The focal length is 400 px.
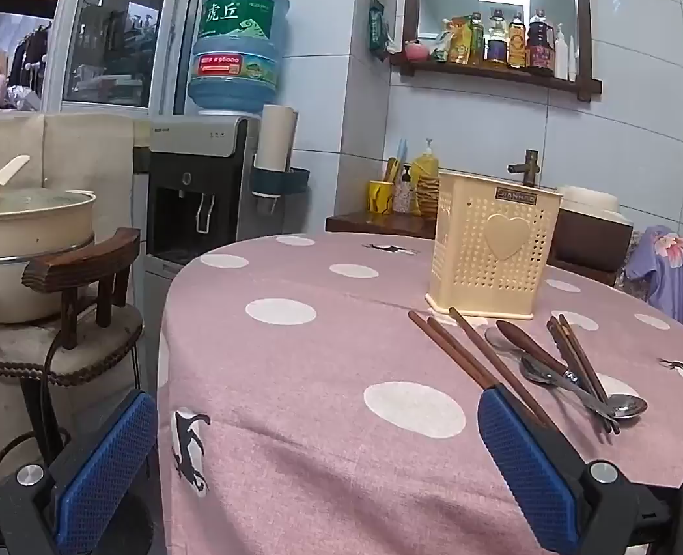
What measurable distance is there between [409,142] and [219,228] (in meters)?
0.800

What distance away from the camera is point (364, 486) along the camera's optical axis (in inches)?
7.27

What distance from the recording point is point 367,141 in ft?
4.186

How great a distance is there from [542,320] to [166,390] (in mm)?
422

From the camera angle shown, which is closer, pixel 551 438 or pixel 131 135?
pixel 551 438

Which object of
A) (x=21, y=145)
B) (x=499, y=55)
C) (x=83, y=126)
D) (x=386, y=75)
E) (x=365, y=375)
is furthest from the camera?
(x=386, y=75)

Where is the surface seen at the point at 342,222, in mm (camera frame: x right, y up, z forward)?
(4, 150, 1083)

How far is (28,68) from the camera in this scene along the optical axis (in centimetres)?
70.4

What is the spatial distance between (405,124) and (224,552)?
1.446 meters

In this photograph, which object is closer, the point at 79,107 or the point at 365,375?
the point at 365,375

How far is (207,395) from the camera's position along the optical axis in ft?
0.814

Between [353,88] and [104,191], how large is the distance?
0.774m

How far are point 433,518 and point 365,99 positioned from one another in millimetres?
1238

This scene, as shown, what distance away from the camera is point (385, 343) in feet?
1.145

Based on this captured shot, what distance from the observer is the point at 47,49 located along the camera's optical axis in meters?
0.701

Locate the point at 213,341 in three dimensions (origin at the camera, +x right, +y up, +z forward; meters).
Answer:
(-0.105, -0.053, 0.316)

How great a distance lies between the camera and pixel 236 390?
9.89 inches

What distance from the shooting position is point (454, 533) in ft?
0.543

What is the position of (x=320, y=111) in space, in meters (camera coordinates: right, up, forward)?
(-0.057, 0.486, 1.101)

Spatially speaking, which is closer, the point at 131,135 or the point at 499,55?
the point at 131,135

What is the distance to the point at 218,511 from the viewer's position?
20.1 cm

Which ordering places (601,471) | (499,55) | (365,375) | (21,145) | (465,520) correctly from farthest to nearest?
(499,55)
(21,145)
(365,375)
(465,520)
(601,471)

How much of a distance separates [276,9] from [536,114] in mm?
929
